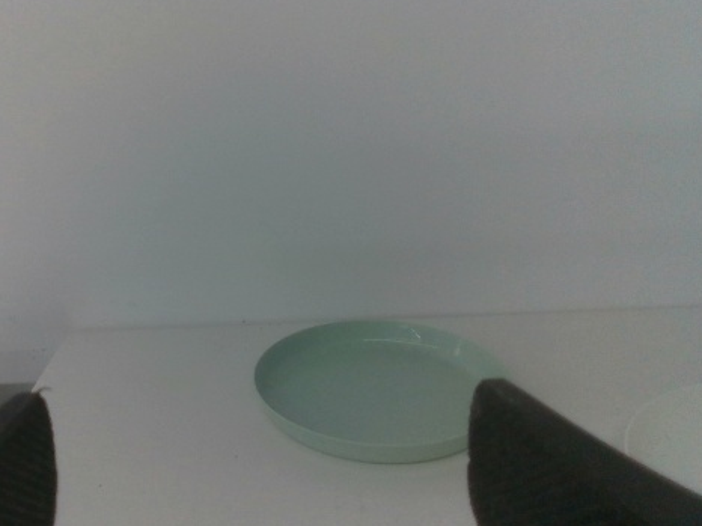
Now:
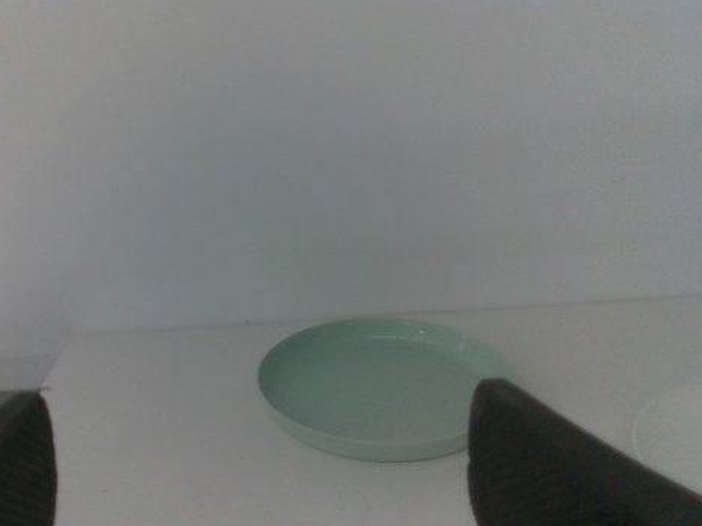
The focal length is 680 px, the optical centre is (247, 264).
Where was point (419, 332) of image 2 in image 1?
[416, 335]
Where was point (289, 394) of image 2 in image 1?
[286, 393]
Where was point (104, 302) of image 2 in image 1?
[102, 298]
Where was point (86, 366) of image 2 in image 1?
[83, 362]
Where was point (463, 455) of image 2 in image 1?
[462, 456]
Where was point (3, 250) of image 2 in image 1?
[2, 244]
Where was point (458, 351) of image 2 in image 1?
[455, 355]
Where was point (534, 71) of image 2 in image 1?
[536, 79]
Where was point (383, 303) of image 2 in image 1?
[380, 306]
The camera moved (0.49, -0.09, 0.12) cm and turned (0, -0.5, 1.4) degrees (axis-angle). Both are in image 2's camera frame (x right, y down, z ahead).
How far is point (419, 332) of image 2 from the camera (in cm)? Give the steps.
Same point in image 1: (416, 335)
Lens distortion: small
With the camera's turn undone = (416, 335) rotated by (0, 0.5, -1.4) degrees = (424, 331)
Shift in x = 424 - 419 = 5 px, too small to triangulate
Estimated depth ≈ 57.4 cm
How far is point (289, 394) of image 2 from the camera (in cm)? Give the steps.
Same point in image 1: (286, 393)
Lens distortion: small
With the camera's turn undone = (286, 393) rotated by (0, 0.5, -1.4) degrees = (295, 392)
Shift in x = 295 - 289 = 6 px, too small to triangulate
Estimated depth ≈ 51.8 cm
